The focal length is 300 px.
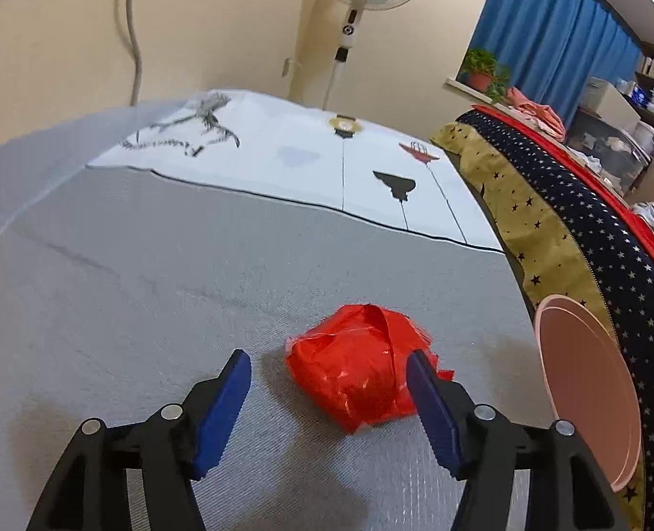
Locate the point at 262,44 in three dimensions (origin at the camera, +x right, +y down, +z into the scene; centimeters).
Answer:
(-18.6, -63.8, 66.6)

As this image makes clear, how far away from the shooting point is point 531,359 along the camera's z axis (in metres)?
0.188

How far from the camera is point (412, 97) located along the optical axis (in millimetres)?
1298

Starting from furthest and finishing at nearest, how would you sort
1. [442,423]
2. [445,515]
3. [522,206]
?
[522,206] → [445,515] → [442,423]

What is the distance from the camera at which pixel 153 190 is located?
226mm

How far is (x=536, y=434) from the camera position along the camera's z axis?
6.1 cm

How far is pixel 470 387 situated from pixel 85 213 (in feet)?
1.039

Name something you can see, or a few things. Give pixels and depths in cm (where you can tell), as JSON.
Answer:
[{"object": "crumpled red wrapper", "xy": [359, 364], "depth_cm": 12.7}, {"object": "white printed sheet", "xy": [291, 167], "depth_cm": 31.2}, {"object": "pink bin", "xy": [585, 388]}, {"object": "grey mat", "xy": [137, 311], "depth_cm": 14.4}]

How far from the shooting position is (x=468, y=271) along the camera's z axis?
0.248 meters

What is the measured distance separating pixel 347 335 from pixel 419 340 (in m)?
0.038

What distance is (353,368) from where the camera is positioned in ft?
0.411

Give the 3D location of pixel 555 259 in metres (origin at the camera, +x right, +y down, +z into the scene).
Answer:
(0.399, -0.015, 0.406)

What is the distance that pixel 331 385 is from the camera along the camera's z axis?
119 millimetres

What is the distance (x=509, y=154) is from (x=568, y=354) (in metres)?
0.532

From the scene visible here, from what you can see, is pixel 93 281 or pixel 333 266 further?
pixel 333 266

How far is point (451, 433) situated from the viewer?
0.217 ft

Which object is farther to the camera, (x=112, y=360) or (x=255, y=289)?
(x=255, y=289)

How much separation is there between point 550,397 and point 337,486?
18.0 centimetres
